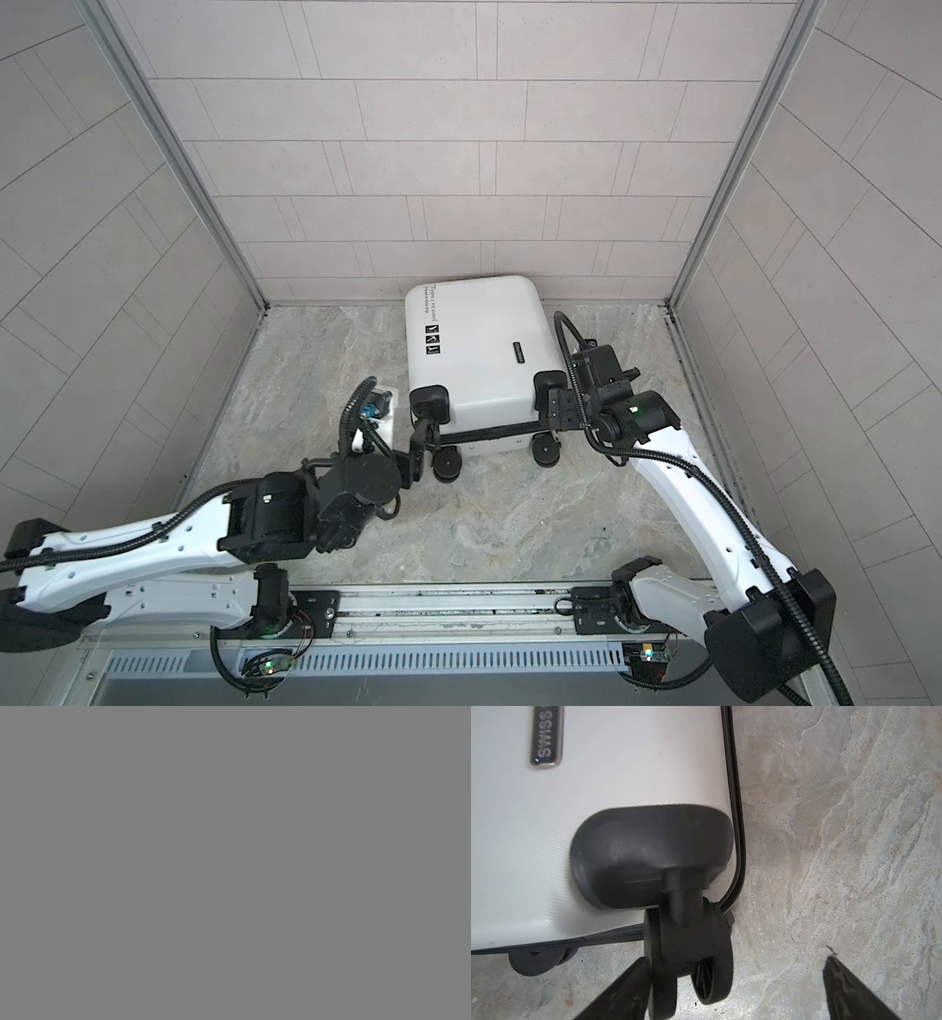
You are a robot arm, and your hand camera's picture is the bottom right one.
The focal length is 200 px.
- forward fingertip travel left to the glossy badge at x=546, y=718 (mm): 73
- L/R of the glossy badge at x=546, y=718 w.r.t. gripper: left
